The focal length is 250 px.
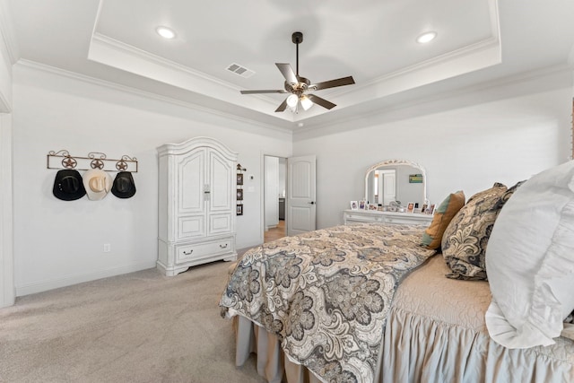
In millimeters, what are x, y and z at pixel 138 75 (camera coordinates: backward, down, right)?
(-3088, -1453, -1865)

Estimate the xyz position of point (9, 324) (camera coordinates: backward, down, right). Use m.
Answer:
(-2.16, 1.17, -2.44)

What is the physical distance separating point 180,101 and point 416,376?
169 inches

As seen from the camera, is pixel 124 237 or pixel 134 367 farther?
pixel 124 237

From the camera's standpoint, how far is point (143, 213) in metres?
3.61

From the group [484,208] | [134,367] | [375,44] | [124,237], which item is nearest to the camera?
[484,208]

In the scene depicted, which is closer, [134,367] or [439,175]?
[134,367]

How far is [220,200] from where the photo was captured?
3914 mm

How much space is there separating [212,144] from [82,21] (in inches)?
75.7

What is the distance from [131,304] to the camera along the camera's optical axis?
2543 mm

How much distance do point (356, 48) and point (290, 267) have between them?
2769 mm

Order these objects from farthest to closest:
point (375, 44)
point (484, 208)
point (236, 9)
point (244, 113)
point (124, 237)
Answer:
point (244, 113), point (124, 237), point (375, 44), point (236, 9), point (484, 208)

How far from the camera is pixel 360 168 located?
4633 mm

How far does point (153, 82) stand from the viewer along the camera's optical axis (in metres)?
3.29

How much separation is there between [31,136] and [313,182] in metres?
4.26

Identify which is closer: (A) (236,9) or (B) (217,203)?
(A) (236,9)

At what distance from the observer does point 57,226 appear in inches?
117

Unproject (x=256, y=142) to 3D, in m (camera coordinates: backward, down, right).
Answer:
(-5.07, -1.02, -0.64)

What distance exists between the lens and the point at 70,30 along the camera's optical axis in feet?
7.38

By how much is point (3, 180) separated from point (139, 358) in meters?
2.34

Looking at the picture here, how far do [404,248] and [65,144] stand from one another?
3.86m

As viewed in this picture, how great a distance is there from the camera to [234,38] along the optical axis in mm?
2770

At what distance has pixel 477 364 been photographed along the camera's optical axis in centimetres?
86
